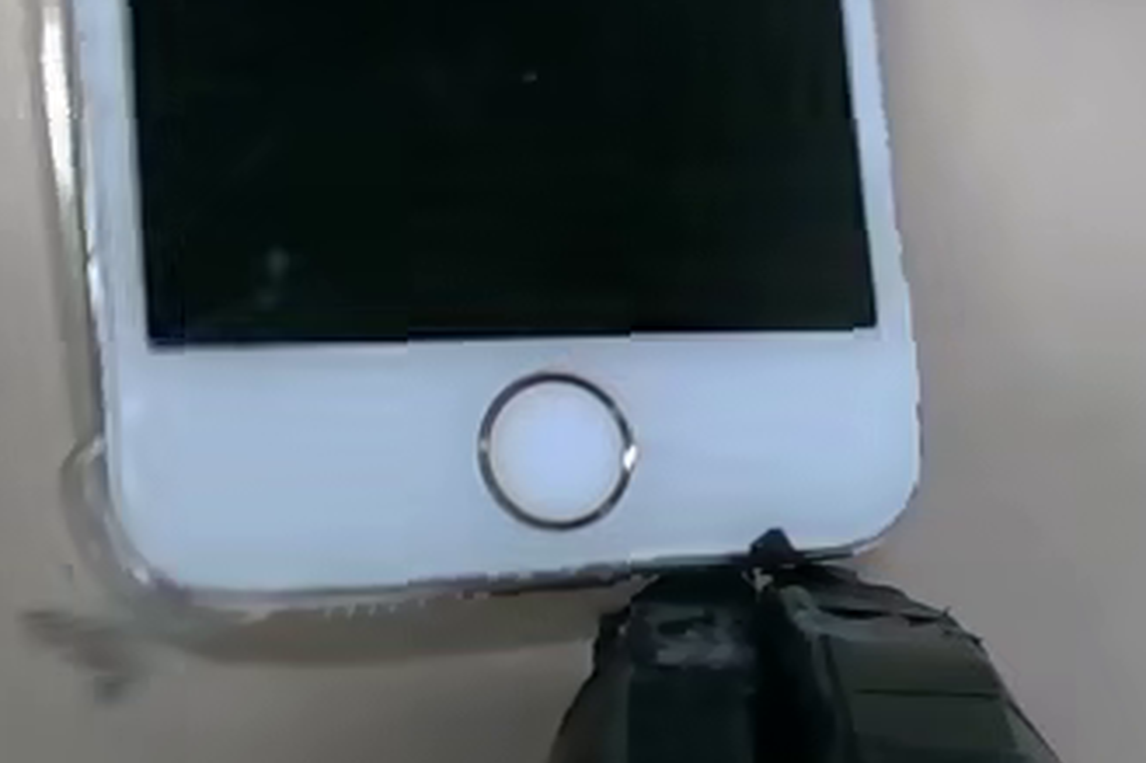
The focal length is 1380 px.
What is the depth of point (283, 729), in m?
0.094
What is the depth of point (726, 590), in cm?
8.9
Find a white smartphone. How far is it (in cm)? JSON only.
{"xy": [471, 40], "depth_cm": 9.1}
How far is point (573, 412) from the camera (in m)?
0.093
